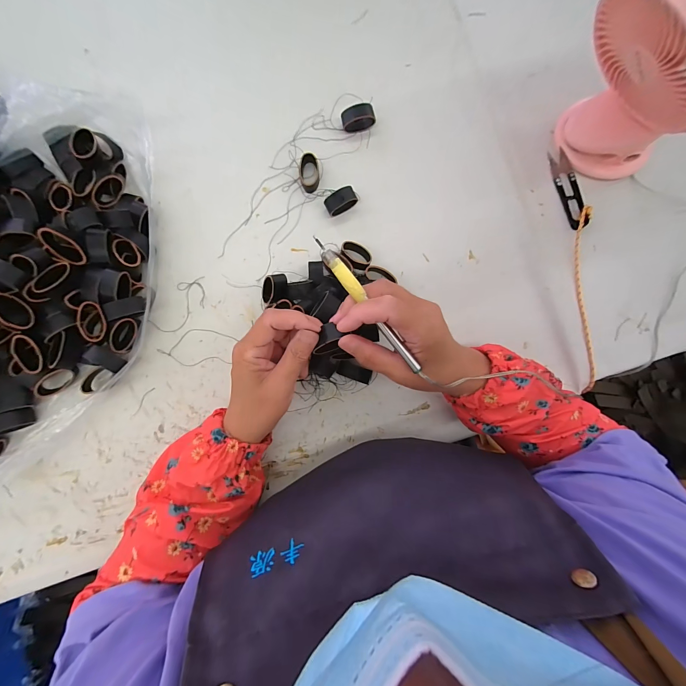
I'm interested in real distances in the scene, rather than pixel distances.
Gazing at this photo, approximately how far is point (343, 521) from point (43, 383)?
366 millimetres

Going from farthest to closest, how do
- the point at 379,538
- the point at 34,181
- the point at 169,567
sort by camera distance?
1. the point at 34,181
2. the point at 169,567
3. the point at 379,538

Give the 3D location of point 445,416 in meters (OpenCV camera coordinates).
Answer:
(0.122, 0.088, 0.356)

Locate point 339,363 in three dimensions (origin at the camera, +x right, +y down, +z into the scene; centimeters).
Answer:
(-0.4, 2.4, 34.5)

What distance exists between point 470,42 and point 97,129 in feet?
1.48

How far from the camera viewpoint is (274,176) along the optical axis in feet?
1.20

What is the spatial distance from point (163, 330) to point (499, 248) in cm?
41.6

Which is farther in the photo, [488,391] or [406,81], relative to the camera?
[406,81]

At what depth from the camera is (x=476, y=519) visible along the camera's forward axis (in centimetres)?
21.1

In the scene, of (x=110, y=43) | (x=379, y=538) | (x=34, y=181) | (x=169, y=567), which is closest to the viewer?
(x=379, y=538)

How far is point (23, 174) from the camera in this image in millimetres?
321

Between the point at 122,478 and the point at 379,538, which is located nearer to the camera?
the point at 379,538

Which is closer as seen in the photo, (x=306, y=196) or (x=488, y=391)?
(x=488, y=391)

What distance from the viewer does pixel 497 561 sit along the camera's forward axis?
18.4 centimetres

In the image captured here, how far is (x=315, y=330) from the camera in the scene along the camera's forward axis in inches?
10.29

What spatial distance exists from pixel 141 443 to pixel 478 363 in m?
0.38

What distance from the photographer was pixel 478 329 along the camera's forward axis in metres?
0.37

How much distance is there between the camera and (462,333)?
1.212 ft

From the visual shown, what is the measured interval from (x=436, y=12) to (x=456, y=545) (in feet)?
1.85

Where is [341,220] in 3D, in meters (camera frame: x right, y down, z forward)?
(-0.002, -0.150, 0.365)

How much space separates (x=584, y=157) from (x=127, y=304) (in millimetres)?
559

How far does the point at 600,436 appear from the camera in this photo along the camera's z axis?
11.54 inches

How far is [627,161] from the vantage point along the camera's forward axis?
348 mm
